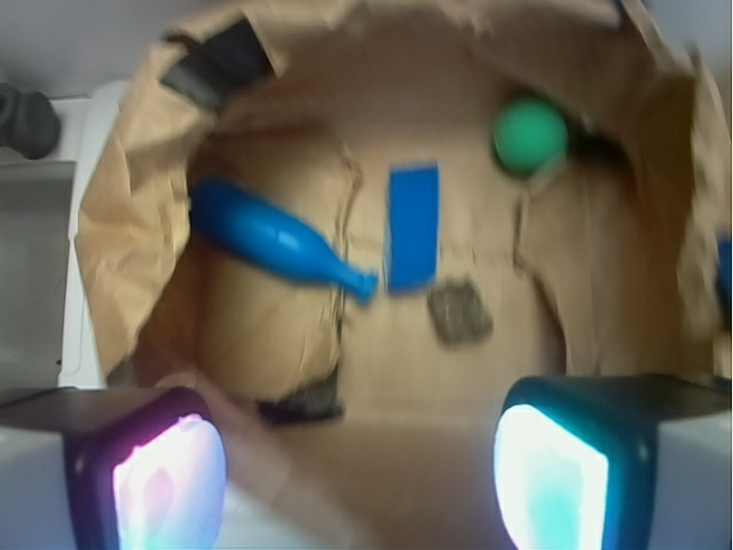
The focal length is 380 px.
Q: Judging by the image, how wide do you think the blue tape strip is in inches?
A: 1.1 inches
Q: What's the depth to the blue bowling-pin-shaped bottle in inches?
A: 7.9 inches
Q: Distance between the green ball located at (530, 135) and the blue tape strip located at (412, 225) please
I need it in inches.
A: 3.3 inches
Q: What is the maximum extent of the blue tape strip in inches?
A: 2.8 inches
